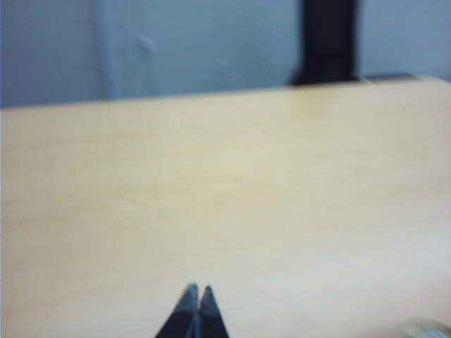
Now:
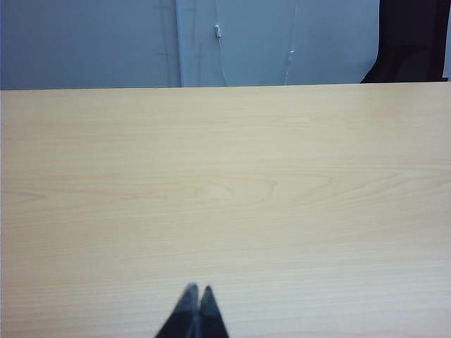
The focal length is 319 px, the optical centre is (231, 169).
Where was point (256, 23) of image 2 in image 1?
[184, 34]
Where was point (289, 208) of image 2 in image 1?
[208, 216]
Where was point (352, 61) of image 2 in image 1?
[279, 67]
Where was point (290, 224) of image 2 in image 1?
[208, 232]
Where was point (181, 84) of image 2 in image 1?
[112, 98]
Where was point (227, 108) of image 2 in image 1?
[150, 120]
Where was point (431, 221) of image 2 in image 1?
[337, 212]
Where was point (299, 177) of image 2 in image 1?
[219, 183]
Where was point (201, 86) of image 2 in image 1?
[134, 98]
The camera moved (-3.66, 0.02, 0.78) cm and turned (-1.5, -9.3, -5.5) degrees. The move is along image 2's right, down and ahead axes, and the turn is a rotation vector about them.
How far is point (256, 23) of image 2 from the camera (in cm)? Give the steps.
Same point in image 1: (184, 34)
Lens distortion: small
Corrected for the turn = (184, 34) rotated by (1.5, 9.3, 5.5) degrees = (249, 24)
Disparity in x = 249 - 256 = -7 px, too small to triangulate
Depth ≈ 185.5 cm
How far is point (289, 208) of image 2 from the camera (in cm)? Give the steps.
Same point in image 1: (208, 216)
Lens distortion: small
Corrected for the turn = (208, 216) rotated by (1.5, 9.3, 5.5) degrees = (256, 208)
Disparity in x = 256 - 289 = -33 px
Pixels from centre = 256 - 231 = 25 px
Depth = (focal length × move right - pixels from centre × move ahead) / disparity = (319 × (-3.66) - 25 × 0.78) / (-33) = (-1167.54 - 19.5) / (-33) = -1187.04 / (-33) = 36.0 cm
